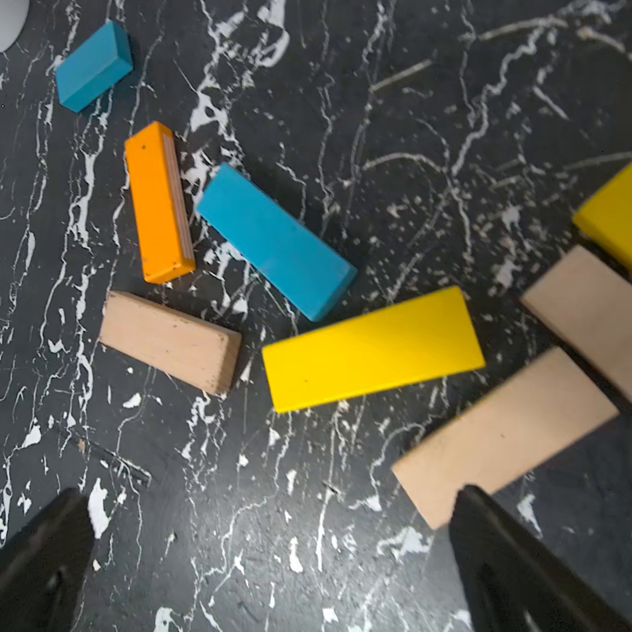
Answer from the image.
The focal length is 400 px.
Question: How far does the hand have to reach forward to get level with the teal block @ (98,65) (mm)?
Answer: 242 mm.

Question: How far forward must the end effector still travel before its fingertips draw level with the long yellow block @ (411,342) (mm)?
Answer: 72 mm.

Question: What lateral and vertical jog brings the TCP onto the line toward the teal block @ (98,65) (mm)?
Answer: Left by 121 mm, up by 85 mm.

Question: from the fingertips, is the orange block @ (151,155) under 100 mm away
Answer: No.

Question: Project the fingertip-to-small tan block @ (182,345) vector onto the approach axis: how long is it (mm)?
Answer: 115 mm.

Question: Where is the long yellow block @ (411,342) left-right relative to the gripper fingers, and how far (mm)?
Answer: Right by 55 mm.

